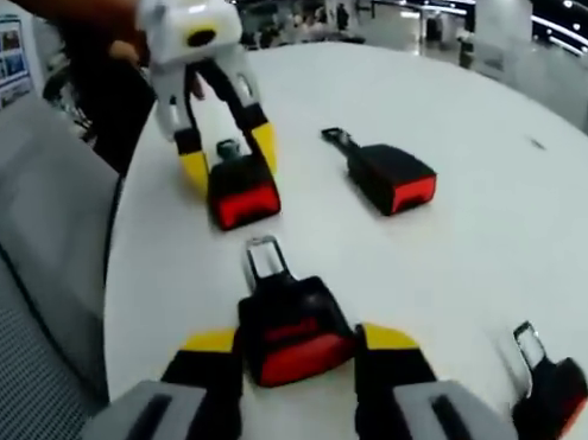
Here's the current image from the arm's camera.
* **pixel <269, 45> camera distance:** 172 inches
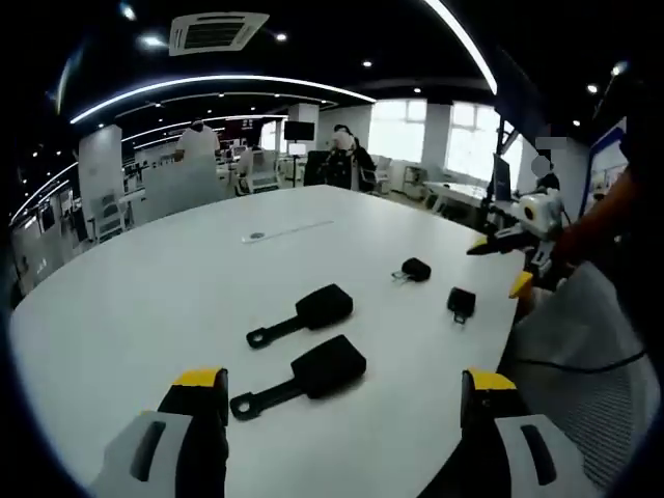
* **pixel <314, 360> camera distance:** 9 inches
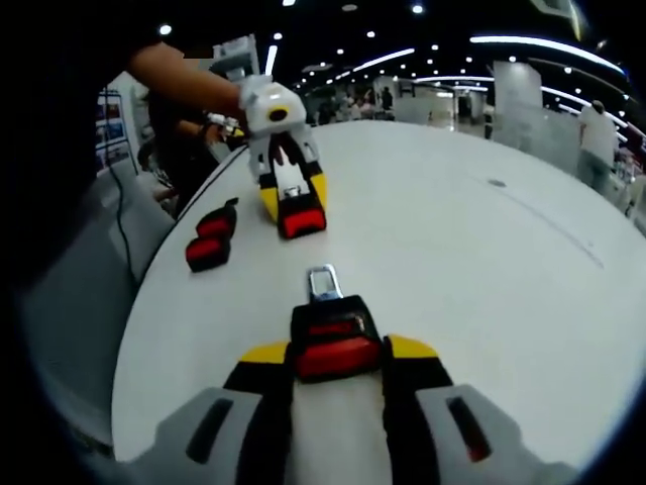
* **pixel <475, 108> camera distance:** 133 inches
